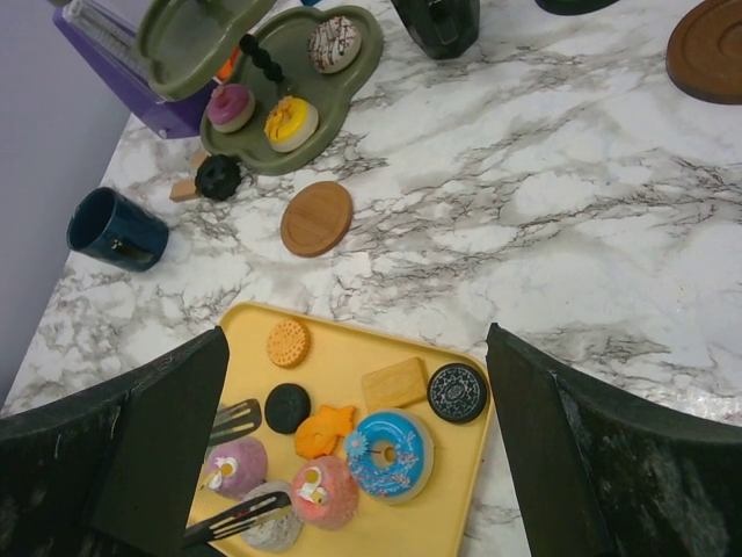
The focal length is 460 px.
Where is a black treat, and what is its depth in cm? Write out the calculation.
Pixel: (457, 388)
Opposite edges: (436, 372), (478, 414)
Span in the image = sqrt((478 - 436)**2 + (414 - 372)**2) = 59 px
Actual span ~ 4.5 cm
Depth = focal length * actual span / span in the image = 460 * 4.5 / 59 = 35.1 cm
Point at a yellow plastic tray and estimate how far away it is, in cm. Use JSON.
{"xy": [423, 527], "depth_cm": 33.9}
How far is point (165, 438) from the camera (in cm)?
10.5
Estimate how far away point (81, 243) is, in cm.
57.3
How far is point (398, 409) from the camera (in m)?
0.365
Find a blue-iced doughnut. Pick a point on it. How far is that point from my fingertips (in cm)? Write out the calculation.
Where the fingertips would meet: at (355, 341), depth ~ 14.9 cm
Blue-iced doughnut: at (390, 446), depth ~ 35.1 cm
Ahead = object depth - fingertip depth = 35.1 - 14.9 = 20.2 cm
Right of the fingertips ~ 1.8 cm
Down from the fingertips ~ 10.8 cm
Straight-line distance = sqrt(ahead**2 + right**2 + down**2) = sqrt(20.2**2 + 1.8**2 + 10.8**2) = 23.0 cm
